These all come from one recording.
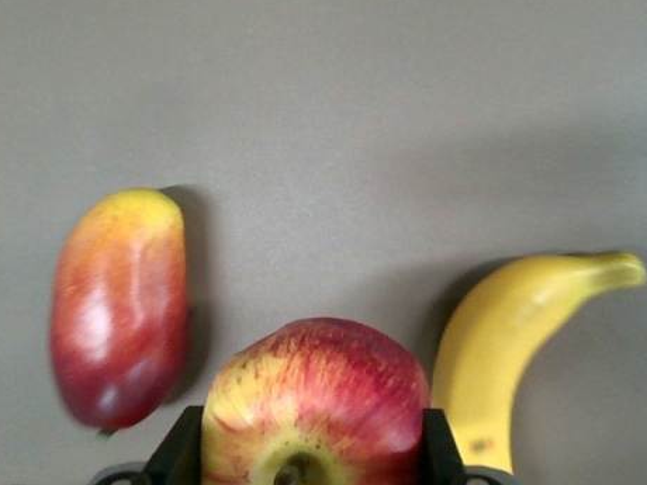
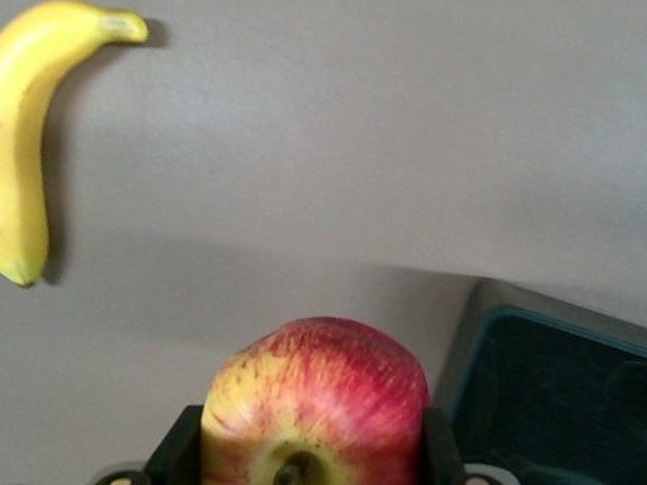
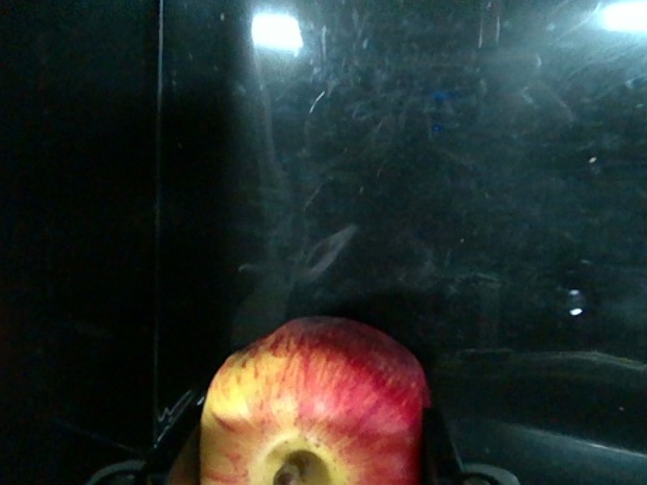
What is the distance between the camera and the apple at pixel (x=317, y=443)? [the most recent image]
0.133 m.

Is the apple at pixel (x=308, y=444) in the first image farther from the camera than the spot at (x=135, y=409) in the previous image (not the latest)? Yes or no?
No.

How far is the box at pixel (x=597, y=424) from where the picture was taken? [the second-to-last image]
0.329 m.

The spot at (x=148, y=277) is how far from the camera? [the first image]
0.258 m.

